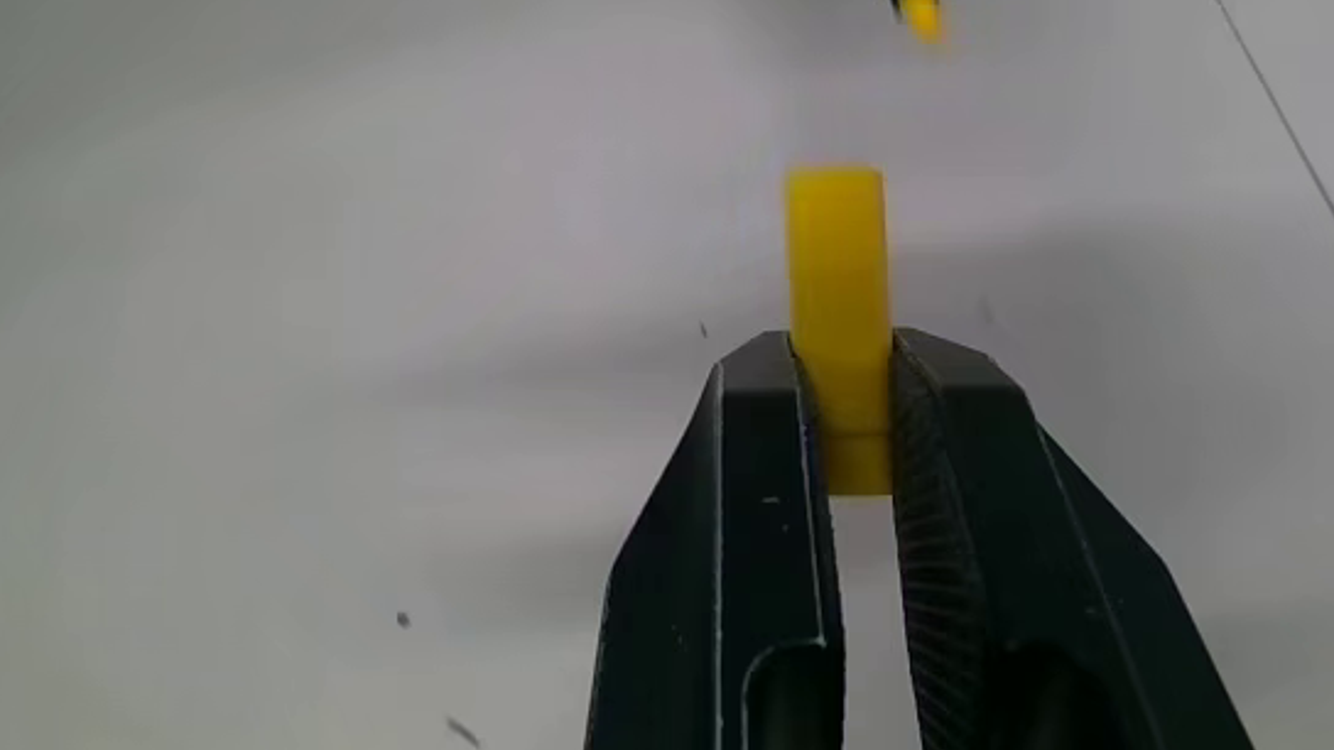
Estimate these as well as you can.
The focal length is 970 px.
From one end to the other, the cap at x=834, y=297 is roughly 3.1 cm.
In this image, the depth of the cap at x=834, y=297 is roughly 9.1 cm.
